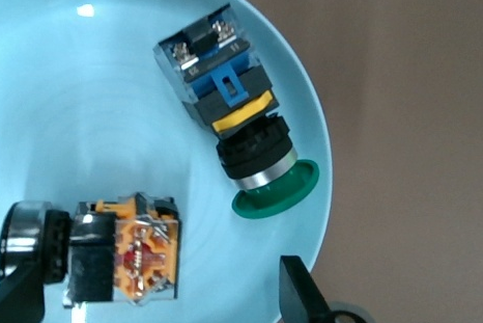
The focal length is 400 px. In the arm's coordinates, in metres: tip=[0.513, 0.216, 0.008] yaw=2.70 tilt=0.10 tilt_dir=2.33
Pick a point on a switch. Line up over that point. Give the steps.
Switch: at (130, 250)
Where the gripper would land: (163, 266)
Gap right in the image ≈ -0.013 m
Gap up in the image ≈ 0.011 m
Image right, in the arm's axes = (cos(yaw), sin(yaw)) = (cos(2.70), sin(2.70)) = (-0.904, 0.427)
Image up, in the arm's axes = (-sin(yaw), cos(yaw)) = (-0.427, -0.904)
Move = gap right × image right + gap up × image up = -0.013 × (-0.904, 0.427) + 0.011 × (-0.427, -0.904) = (0.007, -0.015) m
New position = tip + move = (0.513, 0.216) + (0.007, -0.015) = (0.520, 0.201) m
Length of the move = √(0.007² + (-0.015)²) = 0.017 m
Already lined up (within 0.02 m)? 0.017 < 0.02, so yes
